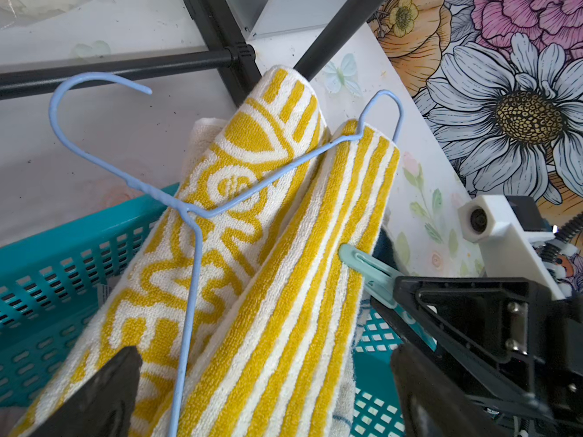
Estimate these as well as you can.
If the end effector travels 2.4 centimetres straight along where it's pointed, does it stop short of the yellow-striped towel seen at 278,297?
Yep.
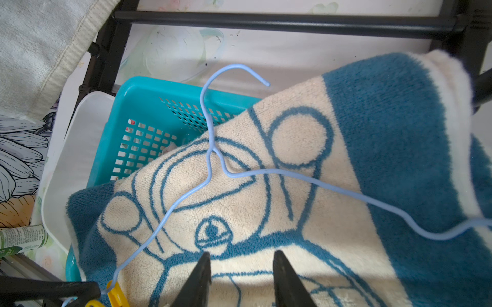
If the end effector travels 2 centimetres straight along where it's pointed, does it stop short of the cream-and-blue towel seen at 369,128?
Yep.
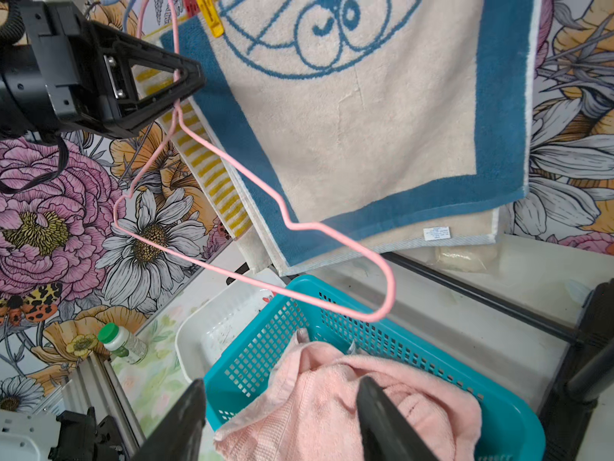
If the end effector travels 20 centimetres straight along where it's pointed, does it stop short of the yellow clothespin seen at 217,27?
Yep.
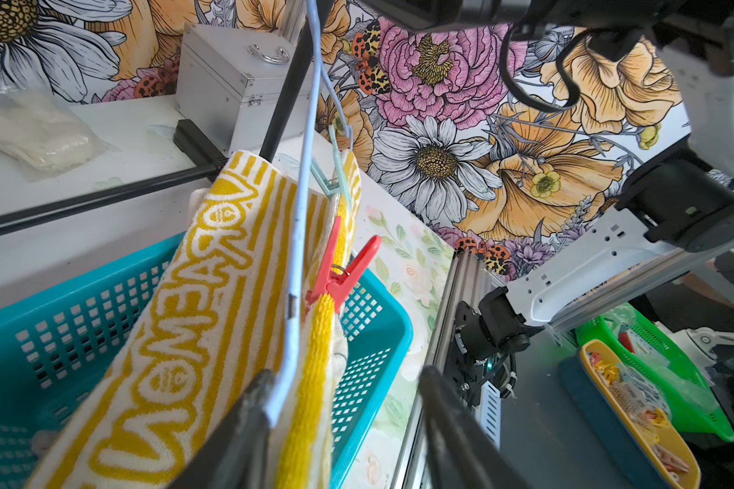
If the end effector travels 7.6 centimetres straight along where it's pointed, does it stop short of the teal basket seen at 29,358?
Yep.
